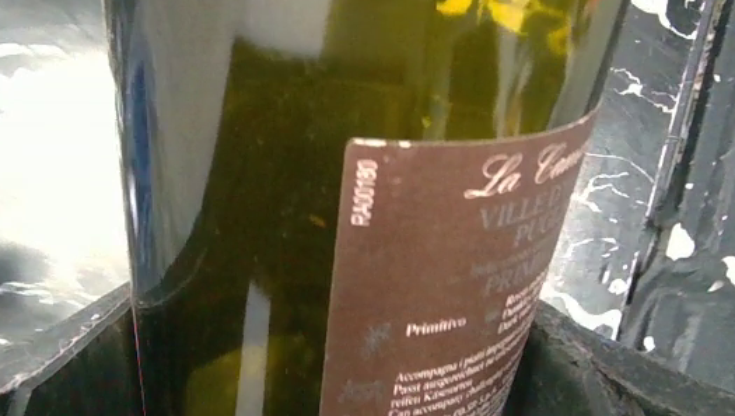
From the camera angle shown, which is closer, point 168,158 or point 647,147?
point 168,158

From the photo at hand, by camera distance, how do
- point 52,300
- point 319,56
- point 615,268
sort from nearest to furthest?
point 319,56 < point 52,300 < point 615,268

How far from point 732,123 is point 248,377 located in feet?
0.894

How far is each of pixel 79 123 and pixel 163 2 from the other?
212 mm

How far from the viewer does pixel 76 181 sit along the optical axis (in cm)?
25.0

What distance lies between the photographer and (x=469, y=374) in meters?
0.088

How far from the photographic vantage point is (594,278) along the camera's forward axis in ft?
0.850

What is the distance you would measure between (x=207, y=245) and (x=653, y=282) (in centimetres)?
23.3

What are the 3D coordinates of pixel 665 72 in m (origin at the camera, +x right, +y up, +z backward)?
(0.134, 0.061, -0.281)

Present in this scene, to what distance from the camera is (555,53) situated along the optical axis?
0.070 m

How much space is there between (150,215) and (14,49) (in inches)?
8.95

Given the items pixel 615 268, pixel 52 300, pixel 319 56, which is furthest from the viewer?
pixel 615 268

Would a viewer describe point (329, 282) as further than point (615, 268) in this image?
No

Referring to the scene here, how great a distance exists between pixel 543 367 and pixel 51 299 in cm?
20.7

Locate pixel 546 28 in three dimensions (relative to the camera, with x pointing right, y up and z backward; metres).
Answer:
(0.020, 0.020, -0.068)

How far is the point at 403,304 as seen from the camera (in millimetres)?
78

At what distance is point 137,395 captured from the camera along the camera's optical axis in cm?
12.3

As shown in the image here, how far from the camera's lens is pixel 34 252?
242 millimetres

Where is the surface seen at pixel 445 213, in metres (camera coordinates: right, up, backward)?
(0.009, -0.001, -0.073)

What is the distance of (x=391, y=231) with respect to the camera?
0.073 m

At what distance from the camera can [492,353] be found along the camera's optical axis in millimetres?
90

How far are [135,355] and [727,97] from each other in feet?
0.907

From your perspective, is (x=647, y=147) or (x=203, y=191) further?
(x=647, y=147)
